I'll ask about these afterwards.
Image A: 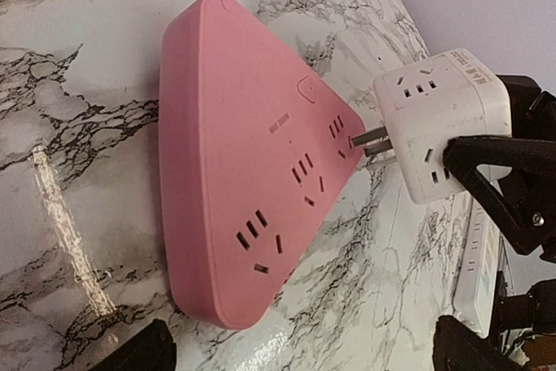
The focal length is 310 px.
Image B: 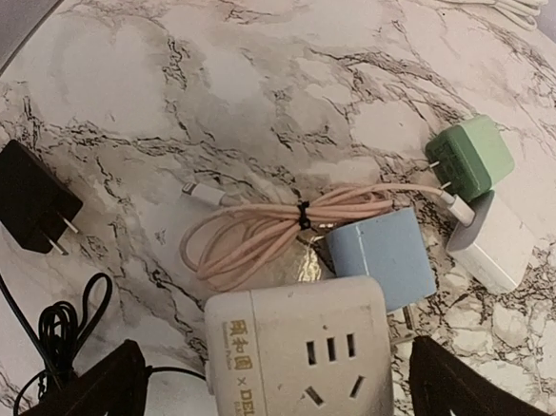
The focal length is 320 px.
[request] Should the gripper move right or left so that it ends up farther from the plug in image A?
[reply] left
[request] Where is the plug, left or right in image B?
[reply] left
